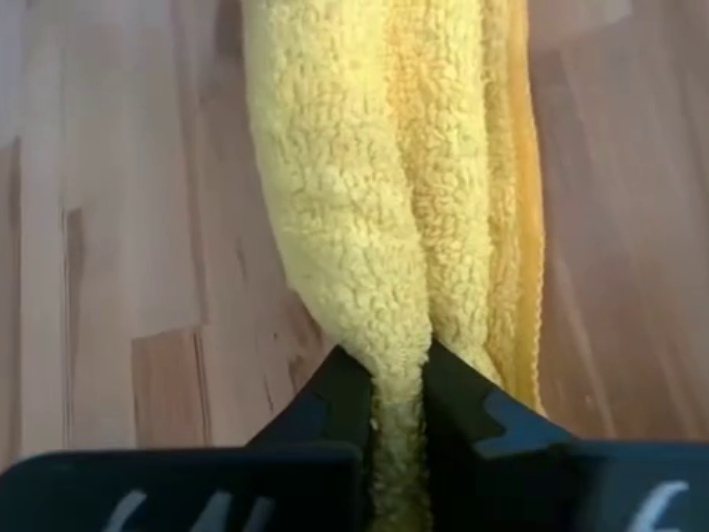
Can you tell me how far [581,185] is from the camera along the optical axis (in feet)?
0.337

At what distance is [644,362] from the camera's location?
9.4 centimetres

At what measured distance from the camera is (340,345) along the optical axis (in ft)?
0.303

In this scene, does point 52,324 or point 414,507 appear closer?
point 414,507

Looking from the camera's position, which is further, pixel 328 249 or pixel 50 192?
pixel 50 192

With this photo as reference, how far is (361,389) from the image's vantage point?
75 mm

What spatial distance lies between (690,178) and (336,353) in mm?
75

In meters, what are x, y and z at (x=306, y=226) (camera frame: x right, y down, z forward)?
(-0.010, -0.008, 0.096)

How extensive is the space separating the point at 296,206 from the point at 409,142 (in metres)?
0.030

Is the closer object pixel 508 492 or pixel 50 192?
pixel 508 492

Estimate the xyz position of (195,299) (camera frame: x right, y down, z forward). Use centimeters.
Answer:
(-5.5, 1.1, 16.3)

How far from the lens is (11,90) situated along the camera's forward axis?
0.819 ft

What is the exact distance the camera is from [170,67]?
17.9 cm

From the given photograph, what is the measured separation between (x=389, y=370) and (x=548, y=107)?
0.225 ft

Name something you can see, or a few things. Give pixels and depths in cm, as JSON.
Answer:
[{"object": "rolled yellow towel", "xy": [412, 178], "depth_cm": 10.5}]

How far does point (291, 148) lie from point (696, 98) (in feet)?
0.258

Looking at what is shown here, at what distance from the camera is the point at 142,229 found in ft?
0.594

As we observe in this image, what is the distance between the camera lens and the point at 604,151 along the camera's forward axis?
10.1 centimetres
